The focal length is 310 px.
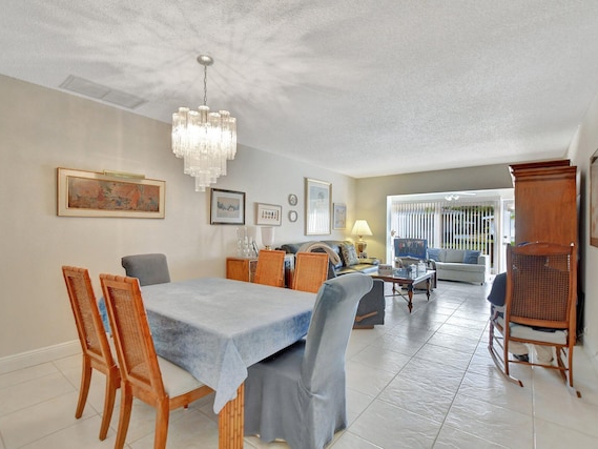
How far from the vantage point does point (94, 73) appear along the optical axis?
2.52 m

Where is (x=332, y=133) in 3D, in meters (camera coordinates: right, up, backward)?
(0.45, 1.23, -4.15)

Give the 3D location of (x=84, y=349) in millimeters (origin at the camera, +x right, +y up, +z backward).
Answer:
(-1364, -795, -1927)

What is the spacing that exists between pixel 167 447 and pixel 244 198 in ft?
11.2

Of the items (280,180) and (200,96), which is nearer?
(200,96)

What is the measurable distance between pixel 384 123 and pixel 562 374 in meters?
2.93

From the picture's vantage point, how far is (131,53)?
222 cm

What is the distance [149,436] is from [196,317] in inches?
30.3

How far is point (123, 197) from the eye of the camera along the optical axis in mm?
3276

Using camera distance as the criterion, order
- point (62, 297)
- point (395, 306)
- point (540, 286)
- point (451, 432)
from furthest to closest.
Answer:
1. point (395, 306)
2. point (62, 297)
3. point (540, 286)
4. point (451, 432)

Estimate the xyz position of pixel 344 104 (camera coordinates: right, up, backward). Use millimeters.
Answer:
(465, 1239, -3197)

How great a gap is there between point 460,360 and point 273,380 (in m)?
2.03

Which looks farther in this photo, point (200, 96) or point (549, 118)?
point (549, 118)

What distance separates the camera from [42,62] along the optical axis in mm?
2372

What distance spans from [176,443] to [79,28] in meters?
2.61

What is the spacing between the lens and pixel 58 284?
2849mm

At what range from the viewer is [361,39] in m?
2.08

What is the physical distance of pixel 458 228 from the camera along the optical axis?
816 centimetres

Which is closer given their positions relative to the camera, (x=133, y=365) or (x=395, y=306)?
(x=133, y=365)

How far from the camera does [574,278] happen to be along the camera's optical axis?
228cm

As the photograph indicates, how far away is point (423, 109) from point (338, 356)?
9.00 feet

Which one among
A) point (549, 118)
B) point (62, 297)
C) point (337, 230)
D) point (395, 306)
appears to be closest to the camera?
point (62, 297)

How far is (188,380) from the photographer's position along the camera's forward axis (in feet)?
5.09
